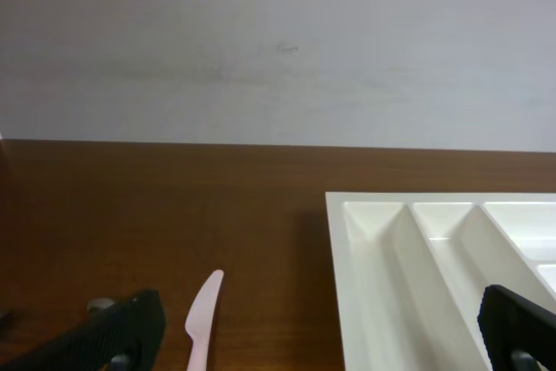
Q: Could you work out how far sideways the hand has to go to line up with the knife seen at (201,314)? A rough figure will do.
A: left 10 cm
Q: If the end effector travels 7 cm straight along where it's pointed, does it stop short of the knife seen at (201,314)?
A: yep
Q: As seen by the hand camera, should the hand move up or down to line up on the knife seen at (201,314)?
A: down
